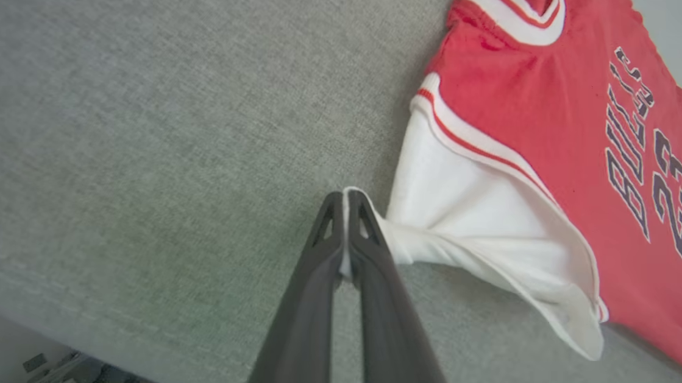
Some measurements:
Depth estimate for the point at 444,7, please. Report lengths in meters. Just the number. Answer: 0.147
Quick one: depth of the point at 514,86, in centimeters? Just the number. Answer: 15.8
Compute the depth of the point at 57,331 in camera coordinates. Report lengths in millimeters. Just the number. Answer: 82
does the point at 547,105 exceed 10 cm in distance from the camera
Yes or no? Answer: yes
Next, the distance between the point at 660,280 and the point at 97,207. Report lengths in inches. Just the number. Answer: 13.1
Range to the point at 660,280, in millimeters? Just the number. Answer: 207
